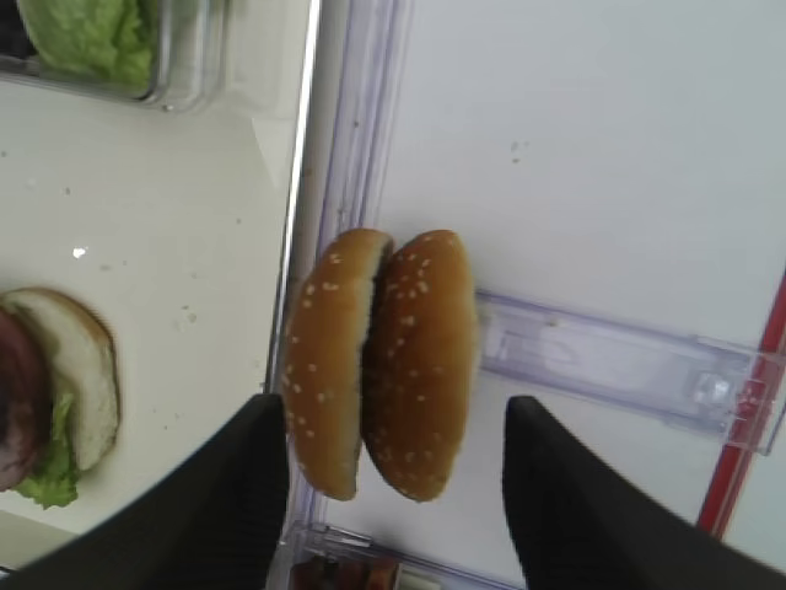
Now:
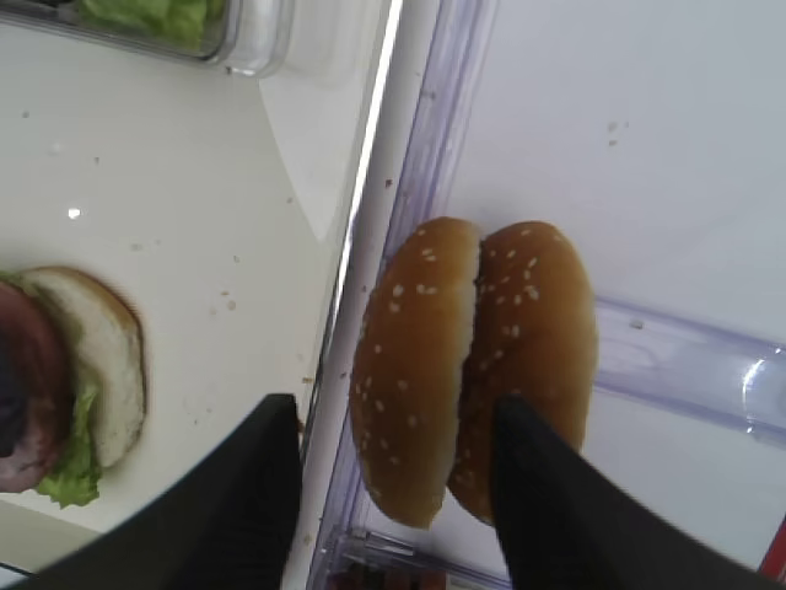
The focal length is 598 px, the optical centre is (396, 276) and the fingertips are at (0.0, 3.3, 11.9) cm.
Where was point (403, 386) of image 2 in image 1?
[313, 368]
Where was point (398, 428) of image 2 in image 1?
[311, 405]
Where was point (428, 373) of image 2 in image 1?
[331, 356]
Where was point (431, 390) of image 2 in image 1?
[334, 370]
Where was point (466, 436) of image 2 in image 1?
[378, 415]
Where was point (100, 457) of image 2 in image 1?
[77, 461]
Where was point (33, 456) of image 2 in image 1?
[14, 456]
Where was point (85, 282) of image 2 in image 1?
[61, 300]
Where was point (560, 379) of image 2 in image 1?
[443, 359]
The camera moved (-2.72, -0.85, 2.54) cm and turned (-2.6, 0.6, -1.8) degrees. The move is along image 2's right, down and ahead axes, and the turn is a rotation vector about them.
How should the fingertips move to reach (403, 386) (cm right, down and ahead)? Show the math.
Match in image 1: (313, 368)
Lens distortion: small
Corrected for the turn = (313, 368) rotated by (2.6, -0.6, 1.8) degrees = (305, 338)
Shift in x = 305 - 403 = -98 px
Pixels from centre = 305 - 396 = -91 px
Depth = (focal length × move right - pixels from centre × move ahead) / shift = (598 × (-2.72) - (-91) × 2.54) / (-98) = (-1626.56 - (-231.14)) / (-98) = -1395.42 / (-98) = 14.2 cm
Right of the camera = (x - centre x) × depth / focal length = (403 - 396) × 14.2 / 598 = 0.2 cm
Down from the camera = (y - centre y) × depth / focal length = (386 - 276) × 14.2 / 598 = 2.6 cm
From the fingertips = (right, down, depth) - fingertips = (0.2, 2.6, 14.2) - (0.0, 3.3, 11.9) = (0.2, -0.7, 2.3) cm
Between the fingers? no
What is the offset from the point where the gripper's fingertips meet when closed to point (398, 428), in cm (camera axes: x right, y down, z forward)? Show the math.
Match in image 1: (311, 405)
Lens distortion: small
Corrected for the turn = (311, 405) rotated by (2.6, -0.6, 1.8) degrees = (302, 374)
Shift in x = 302 - 398 = -96 px
Pixels from centre = 302 - 396 = -94 px
Depth = (focal length × move right - pixels from centre × move ahead) / shift = (598 × (-2.72) - (-94) × 2.54) / (-96) = (-1626.56 - (-238.76)) / (-96) = -1387.8 / (-96) = 14.5 cm
Right of the camera = (x - centre x) × depth / focal length = (398 - 396) × 14.5 / 598 = 0.0 cm
Down from the camera = (y - centre y) × depth / focal length = (428 - 276) × 14.5 / 598 = 3.7 cm
From the fingertips = (right, down, depth) - fingertips = (0.0, 3.7, 14.5) - (0.0, 3.3, 11.9) = (0.0, 0.4, 2.6) cm
Between the fingers? no
